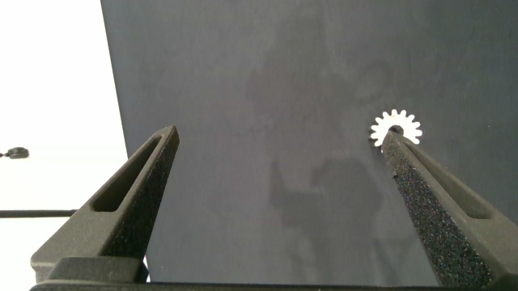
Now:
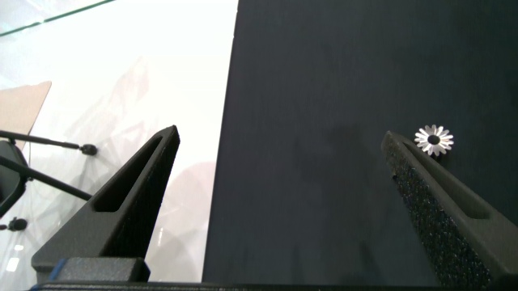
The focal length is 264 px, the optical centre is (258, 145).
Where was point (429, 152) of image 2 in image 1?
hidden
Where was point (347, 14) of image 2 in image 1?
out of view
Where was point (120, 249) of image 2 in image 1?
on the gripper
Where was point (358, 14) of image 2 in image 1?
out of view
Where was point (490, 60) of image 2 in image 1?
out of view
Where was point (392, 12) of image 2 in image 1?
out of view
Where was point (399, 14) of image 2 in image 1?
out of view
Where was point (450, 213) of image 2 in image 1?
on the gripper
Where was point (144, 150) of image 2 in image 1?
on the gripper
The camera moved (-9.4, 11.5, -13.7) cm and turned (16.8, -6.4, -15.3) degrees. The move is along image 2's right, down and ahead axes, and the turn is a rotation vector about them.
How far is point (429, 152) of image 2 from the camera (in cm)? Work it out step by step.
Same point in image 1: hidden, so can't triangulate
Estimated depth ≈ 38.3 cm
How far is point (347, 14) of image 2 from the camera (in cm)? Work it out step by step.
Same point in image 1: out of view, so can't triangulate
Estimated depth ≈ 57.0 cm
